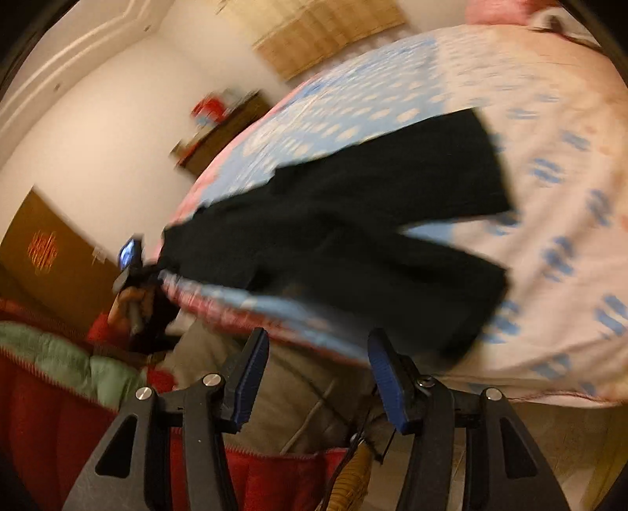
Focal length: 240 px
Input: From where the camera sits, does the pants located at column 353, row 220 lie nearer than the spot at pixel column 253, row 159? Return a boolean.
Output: True
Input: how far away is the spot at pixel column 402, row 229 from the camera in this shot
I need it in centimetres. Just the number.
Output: 18.4
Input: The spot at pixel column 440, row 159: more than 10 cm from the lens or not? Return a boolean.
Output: True
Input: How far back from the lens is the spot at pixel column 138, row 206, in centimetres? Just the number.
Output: 191.8
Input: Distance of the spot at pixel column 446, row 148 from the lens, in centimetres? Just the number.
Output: 17.4
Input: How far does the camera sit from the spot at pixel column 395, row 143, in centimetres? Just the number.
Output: 21.8
